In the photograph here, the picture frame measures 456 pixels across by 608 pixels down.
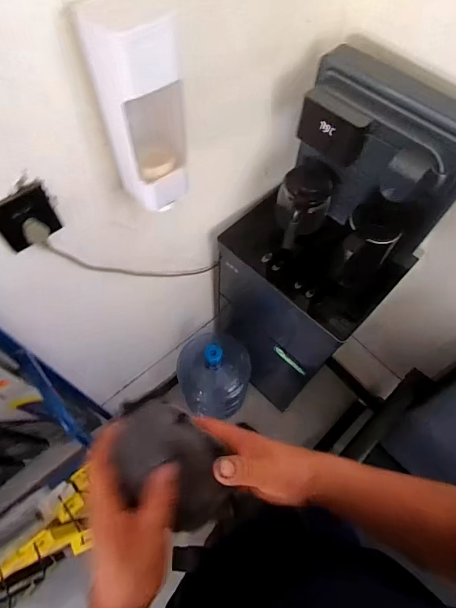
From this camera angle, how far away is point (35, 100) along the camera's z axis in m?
0.458

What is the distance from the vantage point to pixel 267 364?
59.98 inches

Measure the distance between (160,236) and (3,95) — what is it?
0.372 m

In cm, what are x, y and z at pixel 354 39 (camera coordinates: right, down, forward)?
(25.2, -52.6, 71.5)

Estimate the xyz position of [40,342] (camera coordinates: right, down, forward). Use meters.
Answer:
(-0.413, 0.085, 0.794)

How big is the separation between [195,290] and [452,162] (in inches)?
27.66

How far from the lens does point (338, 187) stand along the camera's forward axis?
86.8 centimetres

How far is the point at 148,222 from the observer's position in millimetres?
700

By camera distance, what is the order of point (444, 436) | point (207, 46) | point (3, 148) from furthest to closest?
point (444, 436) → point (207, 46) → point (3, 148)

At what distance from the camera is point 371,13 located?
680 millimetres

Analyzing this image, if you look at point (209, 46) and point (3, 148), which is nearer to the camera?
point (3, 148)

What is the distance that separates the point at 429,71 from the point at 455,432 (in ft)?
2.862

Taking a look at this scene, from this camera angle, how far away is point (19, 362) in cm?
66.2

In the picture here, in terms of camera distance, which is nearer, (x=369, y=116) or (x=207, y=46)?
(x=207, y=46)

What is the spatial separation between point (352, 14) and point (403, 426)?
1019 mm

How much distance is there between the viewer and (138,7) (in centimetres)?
44.3

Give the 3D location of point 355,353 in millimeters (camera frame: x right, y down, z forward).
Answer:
(495, 191, 1393)

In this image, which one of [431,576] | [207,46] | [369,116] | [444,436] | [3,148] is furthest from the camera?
[444,436]

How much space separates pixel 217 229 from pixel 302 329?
1.310 feet

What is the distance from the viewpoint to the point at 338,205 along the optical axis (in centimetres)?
88.5

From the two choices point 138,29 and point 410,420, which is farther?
point 410,420

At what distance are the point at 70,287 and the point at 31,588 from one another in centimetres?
87.9

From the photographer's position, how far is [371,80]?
26.26 inches
